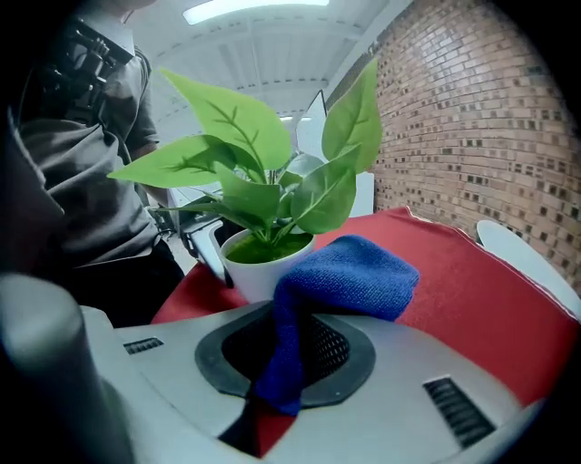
- Need depth of the spot at (366, 193) from the camera. (Unit: cm)
- around 176 centimeters
- Estimate how far from the lens the spot at (367, 178) is. (Unit: cm)
- around 166 centimeters
- Estimate the distance between the camera and the spot at (387, 199). (Unit: cm)
- around 160 centimeters
- How far does the camera sit from the spot at (304, 105)? (Unit: cm)
- around 360 centimeters
- Compute the depth of the spot at (310, 281) in camera coordinates. (Unit: cm)
- around 8 centimeters
- What depth would a depth sensor at the camera report for the spot at (386, 154)? (Unit: cm)
- around 141 centimeters
